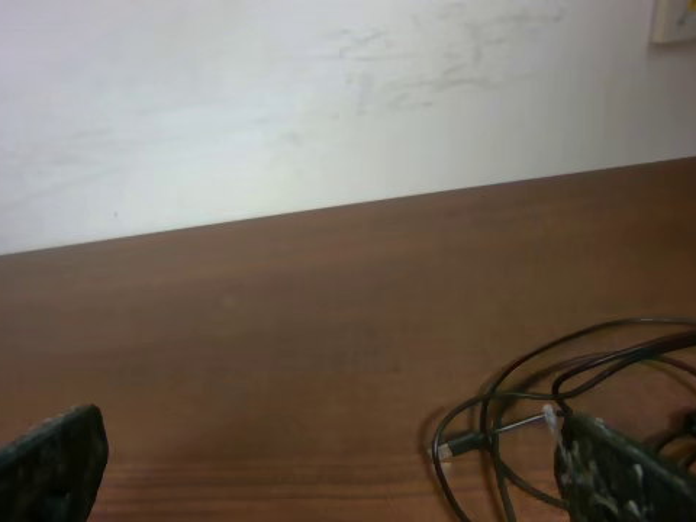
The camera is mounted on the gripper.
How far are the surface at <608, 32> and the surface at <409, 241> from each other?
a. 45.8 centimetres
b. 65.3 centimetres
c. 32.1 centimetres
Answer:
c.
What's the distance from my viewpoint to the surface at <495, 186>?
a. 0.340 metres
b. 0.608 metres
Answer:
b.
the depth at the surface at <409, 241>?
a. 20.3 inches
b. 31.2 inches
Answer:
a.
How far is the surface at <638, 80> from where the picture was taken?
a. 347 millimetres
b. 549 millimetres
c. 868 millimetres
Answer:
b.
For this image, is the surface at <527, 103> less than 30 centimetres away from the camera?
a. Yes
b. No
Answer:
b.
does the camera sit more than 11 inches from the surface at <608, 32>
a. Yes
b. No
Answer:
a.
